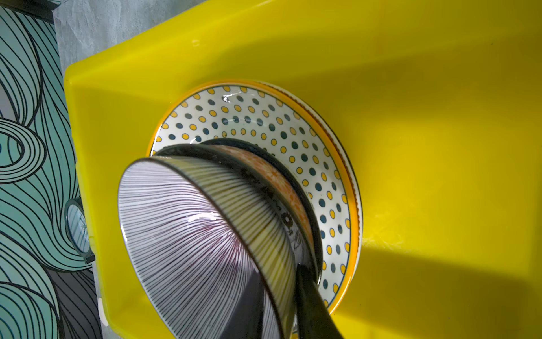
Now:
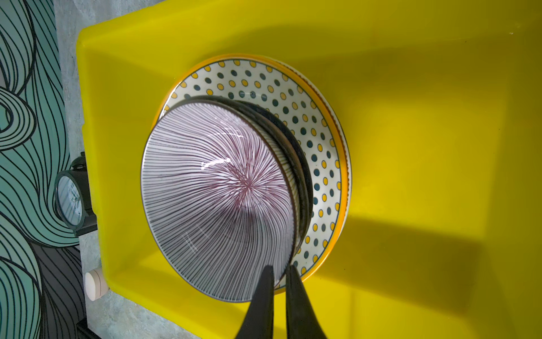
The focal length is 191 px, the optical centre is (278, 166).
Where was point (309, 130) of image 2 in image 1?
[311, 157]
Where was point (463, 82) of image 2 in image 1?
[491, 91]
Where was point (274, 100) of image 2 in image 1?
[271, 124]
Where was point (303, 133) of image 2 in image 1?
[304, 160]
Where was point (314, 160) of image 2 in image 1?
[318, 189]
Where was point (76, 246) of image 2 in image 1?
[90, 268]
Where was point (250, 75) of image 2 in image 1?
[242, 100]
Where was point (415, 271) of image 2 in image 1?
[444, 310]
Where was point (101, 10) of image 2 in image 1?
[98, 39]
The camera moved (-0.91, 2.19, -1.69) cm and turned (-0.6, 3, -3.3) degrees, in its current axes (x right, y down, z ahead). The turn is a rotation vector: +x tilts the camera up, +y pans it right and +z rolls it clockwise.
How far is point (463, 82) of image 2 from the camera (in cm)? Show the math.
Same point in image 1: (491, 91)
Lens distortion: small
Without the rotation = (491, 91) rotated by (0.6, -3, 3.3) degrees = (474, 104)
Parallax in y = 104 - 82 = 22 px
Pixels from centre = 104 - 166 = -62 px
Depth = (focal length * move down - pixels from centre * move ahead) / parallax = (191 * 2.19 - (-62) * (-1.69)) / 22 = (418.29 - 104.78) / 22 = 313.51 / 22 = 14.3 cm
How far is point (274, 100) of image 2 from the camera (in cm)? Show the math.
Same point in image 1: (271, 124)
Lens distortion: small
Without the rotation = (271, 124) rotated by (0.6, -3, 3.3) degrees = (263, 121)
Parallax in y = 121 - 100 = 21 px
Pixels from centre = 121 - 166 = -45 px
Depth = (focal length * move down - pixels from centre * move ahead) / parallax = (191 * 2.19 - (-45) * (-1.69)) / 21 = (418.29 - 76.05) / 21 = 342.24 / 21 = 16.3 cm
